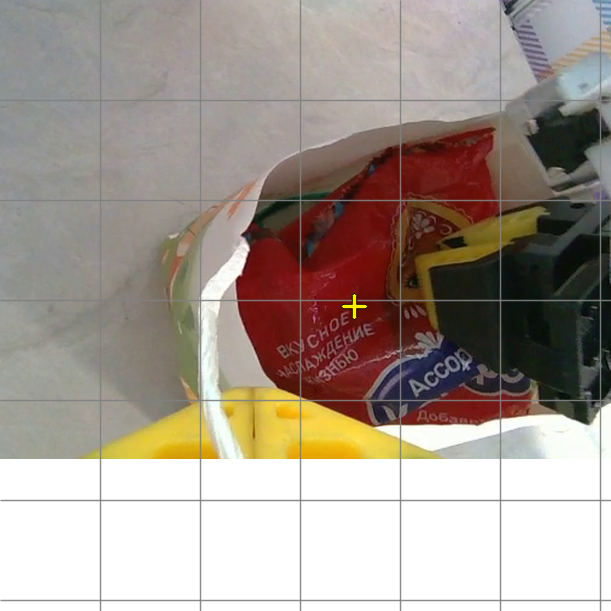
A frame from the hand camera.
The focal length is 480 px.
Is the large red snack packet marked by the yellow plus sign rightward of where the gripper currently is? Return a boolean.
true
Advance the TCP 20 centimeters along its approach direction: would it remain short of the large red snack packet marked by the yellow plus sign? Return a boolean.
false
